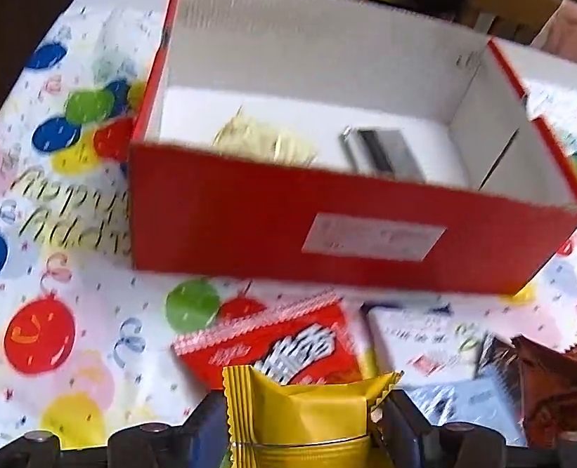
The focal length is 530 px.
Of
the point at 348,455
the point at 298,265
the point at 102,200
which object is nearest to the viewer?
the point at 348,455

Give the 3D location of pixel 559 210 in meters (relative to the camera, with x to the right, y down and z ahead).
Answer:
(0.164, -0.017, 0.291)

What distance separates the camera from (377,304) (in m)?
0.344

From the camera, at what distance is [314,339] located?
0.954ft

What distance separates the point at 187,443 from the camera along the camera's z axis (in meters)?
0.103

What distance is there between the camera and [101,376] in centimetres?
27.6

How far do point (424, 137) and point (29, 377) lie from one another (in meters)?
0.391

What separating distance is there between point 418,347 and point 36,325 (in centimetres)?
23.4

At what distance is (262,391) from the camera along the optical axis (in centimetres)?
13.8

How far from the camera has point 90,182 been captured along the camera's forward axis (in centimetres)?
36.4

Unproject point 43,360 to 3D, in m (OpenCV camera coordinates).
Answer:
(-0.142, 0.071, 0.274)

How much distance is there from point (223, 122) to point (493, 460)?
38.8 centimetres

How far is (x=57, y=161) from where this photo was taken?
1.221ft

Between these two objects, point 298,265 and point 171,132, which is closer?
point 298,265

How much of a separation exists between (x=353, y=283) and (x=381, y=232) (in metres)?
0.055

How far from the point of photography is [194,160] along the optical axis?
0.823 feet

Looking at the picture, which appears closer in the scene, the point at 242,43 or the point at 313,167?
the point at 313,167

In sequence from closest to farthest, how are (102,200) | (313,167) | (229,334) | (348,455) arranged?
(348,455), (313,167), (229,334), (102,200)

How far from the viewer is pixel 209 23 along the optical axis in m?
0.411

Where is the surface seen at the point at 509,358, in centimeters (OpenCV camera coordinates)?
(13.9, 7.7, 30.5)

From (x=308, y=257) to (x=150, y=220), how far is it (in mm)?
98

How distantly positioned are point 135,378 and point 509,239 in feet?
0.796

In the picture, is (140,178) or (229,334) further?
(229,334)
